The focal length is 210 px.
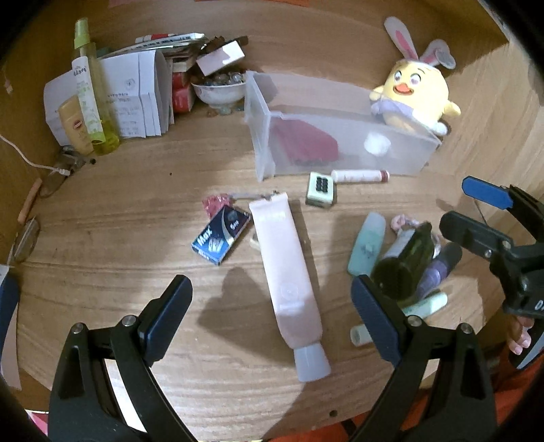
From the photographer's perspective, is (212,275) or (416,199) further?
(416,199)

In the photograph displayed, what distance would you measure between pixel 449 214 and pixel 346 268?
0.317 ft

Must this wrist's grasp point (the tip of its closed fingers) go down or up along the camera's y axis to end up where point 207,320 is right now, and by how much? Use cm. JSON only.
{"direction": "down", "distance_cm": 3.6}

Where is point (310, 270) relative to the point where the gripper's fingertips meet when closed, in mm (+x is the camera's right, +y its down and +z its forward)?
(31, 6, 32)

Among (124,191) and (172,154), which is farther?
(172,154)

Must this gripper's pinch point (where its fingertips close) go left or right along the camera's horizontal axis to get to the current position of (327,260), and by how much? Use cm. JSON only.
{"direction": "right", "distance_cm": 4.7}

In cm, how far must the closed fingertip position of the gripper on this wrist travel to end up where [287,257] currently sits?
2.1

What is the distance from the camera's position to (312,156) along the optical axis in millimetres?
207

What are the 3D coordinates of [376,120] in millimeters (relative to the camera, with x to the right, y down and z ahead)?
(205, -194, 340)

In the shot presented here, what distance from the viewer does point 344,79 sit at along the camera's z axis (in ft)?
1.197

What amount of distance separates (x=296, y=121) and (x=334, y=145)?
5.5 cm

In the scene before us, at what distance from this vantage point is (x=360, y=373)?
112 mm

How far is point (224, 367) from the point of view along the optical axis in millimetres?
111

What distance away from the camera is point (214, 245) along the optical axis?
0.516ft

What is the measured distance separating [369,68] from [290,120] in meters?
0.369

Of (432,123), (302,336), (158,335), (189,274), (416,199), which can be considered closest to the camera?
(158,335)

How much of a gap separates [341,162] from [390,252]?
4.78 inches

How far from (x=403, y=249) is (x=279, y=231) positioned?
0.324ft

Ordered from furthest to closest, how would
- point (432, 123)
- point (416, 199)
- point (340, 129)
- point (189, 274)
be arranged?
point (432, 123) → point (416, 199) → point (340, 129) → point (189, 274)

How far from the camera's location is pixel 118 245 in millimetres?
153

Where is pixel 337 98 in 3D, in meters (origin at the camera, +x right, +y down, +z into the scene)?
(0.111, -0.207, 0.300)

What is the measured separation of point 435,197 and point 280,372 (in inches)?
12.32

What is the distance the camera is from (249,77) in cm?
22.3

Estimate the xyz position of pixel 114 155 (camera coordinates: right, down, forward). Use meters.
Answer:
(-0.225, -0.092, 0.227)

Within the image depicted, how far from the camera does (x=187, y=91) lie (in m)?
0.258

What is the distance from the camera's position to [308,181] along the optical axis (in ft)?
0.693

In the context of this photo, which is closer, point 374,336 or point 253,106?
point 374,336
